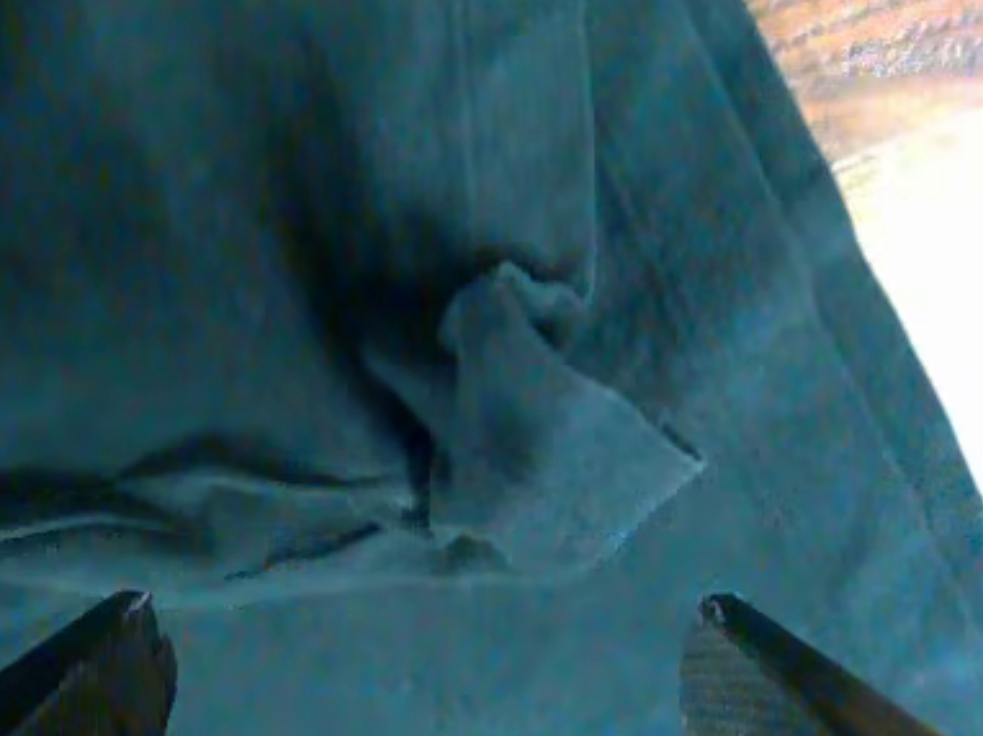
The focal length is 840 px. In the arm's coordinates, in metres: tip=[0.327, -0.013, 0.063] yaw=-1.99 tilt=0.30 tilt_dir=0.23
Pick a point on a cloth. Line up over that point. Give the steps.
Cloth: pixel (294, 294)
Going straight down, the gripper lands at: (479, 473)
Gap right in the picture ~ -0.038 m
Gap up in the picture ~ 0.029 m
Picture right, in the arm's axes = (cos(yaw), sin(yaw)) = (cos(-1.99), sin(-1.99)) = (-0.407, -0.913)
Picture up, in the arm's axes = (-sin(yaw), cos(yaw)) = (0.913, -0.407)
Move = gap right * picture right + gap up * picture up = -0.038 * (-0.407, -0.913) + 0.029 * (0.913, -0.407) = (0.042, 0.023) m
New position = tip + move = (0.327, -0.013) + (0.042, 0.023) = (0.369, 0.010) m
Distance to move = sqrt(0.042**2 + 0.023**2) = 0.048 m
Lined up already (within 0.02 m)? 0.048 >= 0.02, so no
